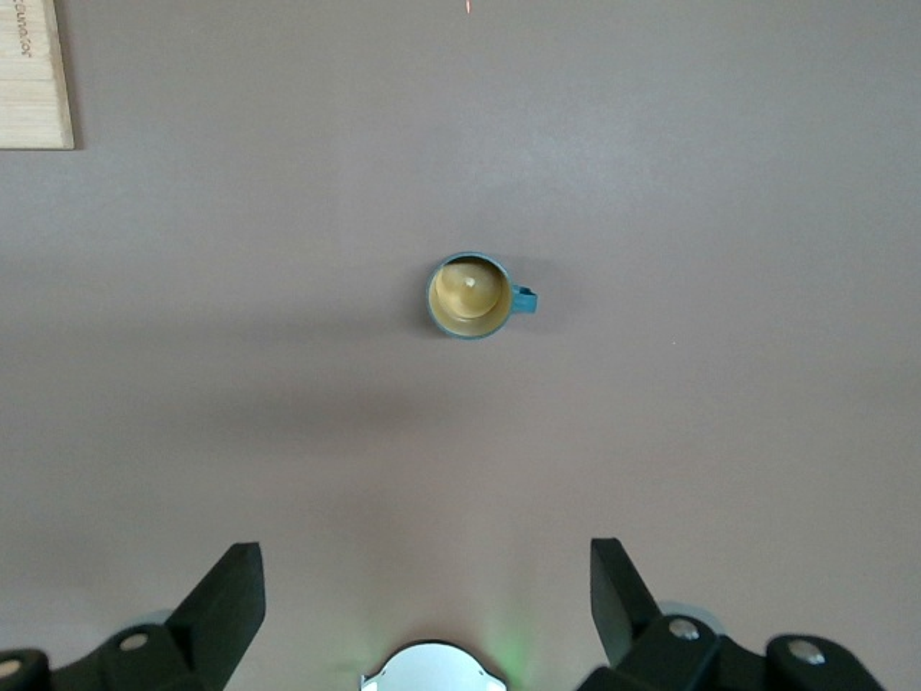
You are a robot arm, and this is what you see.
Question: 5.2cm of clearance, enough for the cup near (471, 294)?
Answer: no

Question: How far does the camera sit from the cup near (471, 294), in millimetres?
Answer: around 612mm

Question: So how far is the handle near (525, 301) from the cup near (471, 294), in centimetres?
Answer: around 6.4cm

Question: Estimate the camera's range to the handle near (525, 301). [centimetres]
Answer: around 58.3cm

